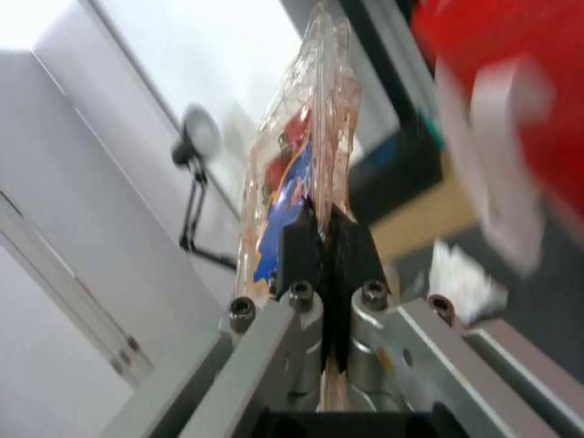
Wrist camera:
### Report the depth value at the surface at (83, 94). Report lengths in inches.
From the lens, the surface at (83, 94) is about 46.1 in away.

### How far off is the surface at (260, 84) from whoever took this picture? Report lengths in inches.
The surface at (260, 84) has a depth from the camera of 33.8 in.

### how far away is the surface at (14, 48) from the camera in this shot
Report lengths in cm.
The distance between the lens and the surface at (14, 48) is 110.7 cm.

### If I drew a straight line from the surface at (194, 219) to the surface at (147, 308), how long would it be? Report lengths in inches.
Taking depth into account, the surface at (194, 219) and the surface at (147, 308) are 16.4 in apart.

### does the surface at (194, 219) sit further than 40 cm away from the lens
yes

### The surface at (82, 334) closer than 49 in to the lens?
yes

